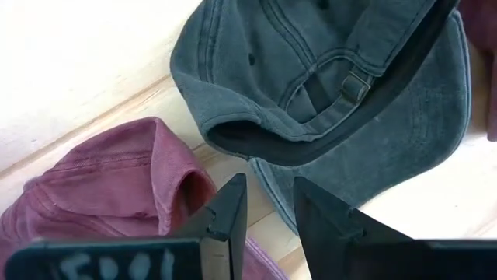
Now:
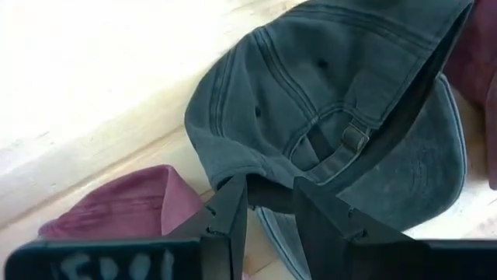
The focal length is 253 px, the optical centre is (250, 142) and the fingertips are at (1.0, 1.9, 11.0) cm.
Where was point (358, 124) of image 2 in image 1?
[359, 72]
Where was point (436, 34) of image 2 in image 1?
out of view
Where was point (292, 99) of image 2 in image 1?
[289, 44]
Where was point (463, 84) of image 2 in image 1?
[476, 25]
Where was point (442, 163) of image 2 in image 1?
[444, 113]
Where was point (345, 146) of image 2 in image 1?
[345, 97]
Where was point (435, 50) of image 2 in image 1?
out of view
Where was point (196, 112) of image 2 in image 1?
[183, 56]
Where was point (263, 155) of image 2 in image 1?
[258, 105]
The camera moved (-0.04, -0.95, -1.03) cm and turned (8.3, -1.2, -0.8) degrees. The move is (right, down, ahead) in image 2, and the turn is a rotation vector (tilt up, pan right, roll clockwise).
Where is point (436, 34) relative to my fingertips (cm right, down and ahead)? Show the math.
Match in image 1: out of view, so can't triangulate
Depth ≈ 15.4 cm
Right of the camera ≈ 11.5 cm
Down from the camera ≈ -6.7 cm
From the fingertips = (right, down, depth) − fingertips = (11.5, -6.7, 15.4) − (1.0, 1.9, 11.0) = (10.5, -8.6, 4.4) cm
If I closed now, would that point be between the fingertips? no
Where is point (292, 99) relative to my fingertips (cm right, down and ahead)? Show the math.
Match in image 1: (289, 44)
Lens distortion: small
With the camera's turn undone = (289, 44) rotated by (-8.3, 1.2, 0.8) degrees = (294, 84)
Shift in y = 84 − 99 = -15 px
Pixels from centre = 84 − 142 = -58 px
Depth = (focal length × move down − pixels from centre × move ahead) / shift = (253 × (-0.95) − (-58) × (-1.03)) / (-15) = (-240.35 − 59.74) / (-15) = -300.09 / (-15) = 20.0 cm
Right of the camera = (x − centre x) × depth / focal length = (292 − 250) × 20.0 / 253 = 3.3 cm
Down from the camera = (y − centre y) × depth / focal length = (99 − 142) × 20.0 / 253 = -3.4 cm
From the fingertips = (right, down, depth) − fingertips = (3.3, -3.4, 20.0) − (1.0, 1.9, 11.0) = (2.3, -5.3, 9.0) cm
If I closed now, would that point be between the fingertips? no
